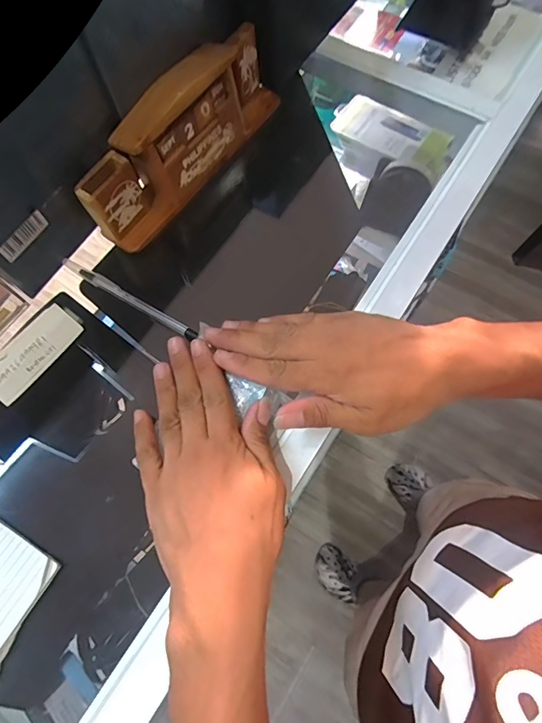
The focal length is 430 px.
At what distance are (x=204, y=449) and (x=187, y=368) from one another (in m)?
0.07

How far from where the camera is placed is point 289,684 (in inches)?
45.20

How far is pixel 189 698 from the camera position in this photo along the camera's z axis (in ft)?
0.75

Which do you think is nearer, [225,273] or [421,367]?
[421,367]

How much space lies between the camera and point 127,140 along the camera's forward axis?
352 mm

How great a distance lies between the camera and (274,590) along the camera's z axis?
1.21 m

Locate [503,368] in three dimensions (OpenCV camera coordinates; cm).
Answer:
(16.4, 0.5, 30.3)

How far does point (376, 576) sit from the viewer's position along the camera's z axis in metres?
1.14

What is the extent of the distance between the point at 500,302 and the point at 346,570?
110.4cm

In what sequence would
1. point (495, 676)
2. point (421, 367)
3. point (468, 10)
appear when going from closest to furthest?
point (495, 676)
point (421, 367)
point (468, 10)

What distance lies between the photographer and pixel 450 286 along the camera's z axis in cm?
158.7

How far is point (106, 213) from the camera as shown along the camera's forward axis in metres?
0.37

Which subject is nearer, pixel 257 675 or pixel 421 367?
pixel 257 675

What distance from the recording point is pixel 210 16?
39.9 cm

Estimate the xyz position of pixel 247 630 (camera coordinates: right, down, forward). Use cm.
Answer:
(-1.3, 15.1, 24.1)

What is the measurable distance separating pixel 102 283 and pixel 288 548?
107.0 centimetres

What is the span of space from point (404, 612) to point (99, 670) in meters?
0.35

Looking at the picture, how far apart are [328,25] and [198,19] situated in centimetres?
17.0

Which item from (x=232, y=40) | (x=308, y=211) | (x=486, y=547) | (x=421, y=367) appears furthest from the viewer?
(x=308, y=211)

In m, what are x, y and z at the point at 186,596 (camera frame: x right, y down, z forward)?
(-0.049, 0.136, 0.249)

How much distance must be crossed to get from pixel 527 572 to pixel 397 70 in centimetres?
51.0

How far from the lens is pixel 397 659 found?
35.9cm
